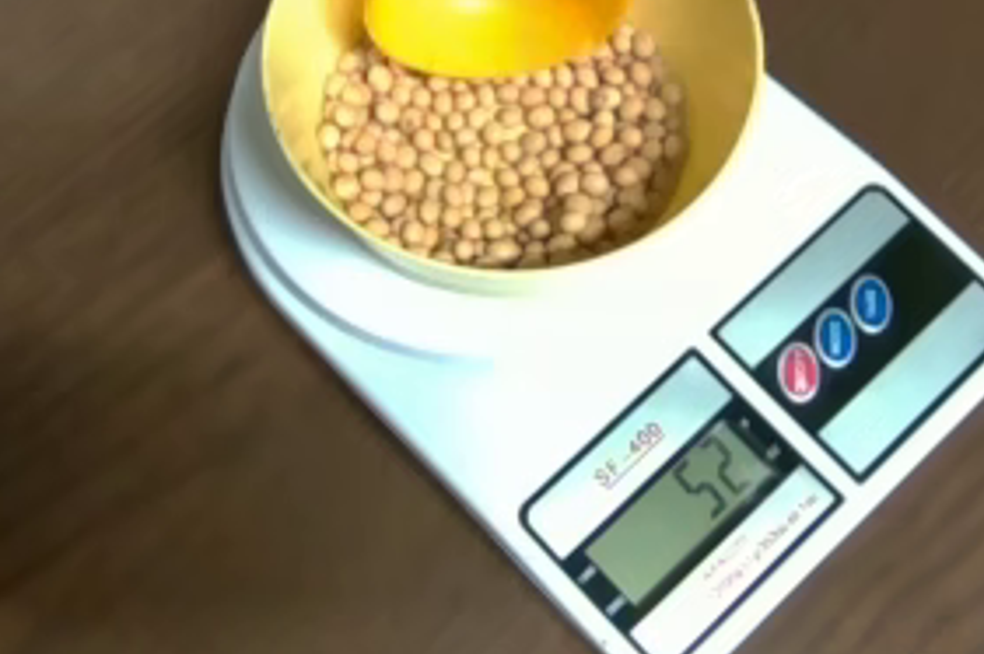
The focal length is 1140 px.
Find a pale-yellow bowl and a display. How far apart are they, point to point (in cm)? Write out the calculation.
Pale-yellow bowl: at (695, 1), depth ≈ 28.9 cm
Display: at (719, 473), depth ≈ 29.8 cm
Gap in the image plane ≈ 12.2 cm
Depth gap = 29.8 − 28.9 = 0.9 cm
Straight-line distance = √(gap in the image plane² + depth gap²) = √(12.2² + 0.9²) = 12.2 cm
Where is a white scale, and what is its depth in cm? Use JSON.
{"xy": [670, 421], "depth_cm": 30.2}
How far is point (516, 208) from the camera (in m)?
0.30
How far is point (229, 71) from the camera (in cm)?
37.6
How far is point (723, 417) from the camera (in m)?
0.30
